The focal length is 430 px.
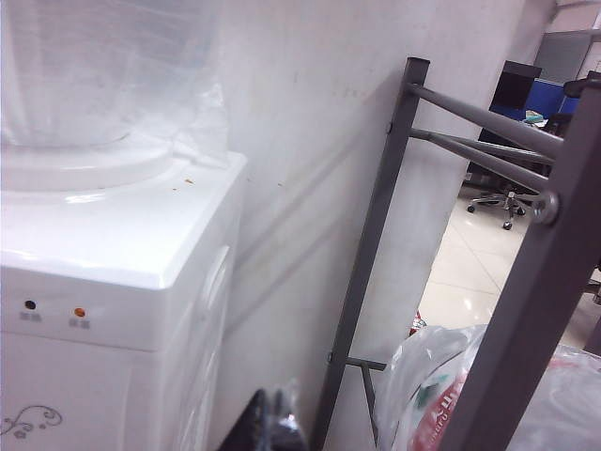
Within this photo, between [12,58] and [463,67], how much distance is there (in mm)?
396

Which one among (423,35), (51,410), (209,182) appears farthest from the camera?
(423,35)

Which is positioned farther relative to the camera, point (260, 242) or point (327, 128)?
point (260, 242)

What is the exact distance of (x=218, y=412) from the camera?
2.078 ft

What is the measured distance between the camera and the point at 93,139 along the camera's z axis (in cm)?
29.0

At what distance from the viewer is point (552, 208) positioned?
0.158 m

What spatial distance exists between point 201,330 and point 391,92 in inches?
12.09

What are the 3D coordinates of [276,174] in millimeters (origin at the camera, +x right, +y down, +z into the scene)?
(-34, -58, 496)

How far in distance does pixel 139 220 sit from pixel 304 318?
34.9 centimetres

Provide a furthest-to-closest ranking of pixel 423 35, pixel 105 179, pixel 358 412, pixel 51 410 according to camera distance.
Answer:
pixel 358 412 → pixel 423 35 → pixel 105 179 → pixel 51 410

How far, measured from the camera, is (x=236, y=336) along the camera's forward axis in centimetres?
58.3

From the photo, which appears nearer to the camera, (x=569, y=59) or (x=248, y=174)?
(x=248, y=174)

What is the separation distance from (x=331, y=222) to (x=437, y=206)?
127mm

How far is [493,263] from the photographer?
3.108m

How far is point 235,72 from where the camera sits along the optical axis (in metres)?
0.453

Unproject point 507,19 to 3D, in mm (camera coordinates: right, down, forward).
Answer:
(202, -205, 430)

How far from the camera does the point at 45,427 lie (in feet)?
0.786

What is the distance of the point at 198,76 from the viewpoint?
0.978 ft

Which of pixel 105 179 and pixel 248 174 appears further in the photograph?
pixel 248 174

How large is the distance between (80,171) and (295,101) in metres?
0.252

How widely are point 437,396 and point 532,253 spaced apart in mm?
254

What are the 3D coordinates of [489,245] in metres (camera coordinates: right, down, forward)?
(1.483, 0.174, 3.458)

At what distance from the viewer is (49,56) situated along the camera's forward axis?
0.759ft
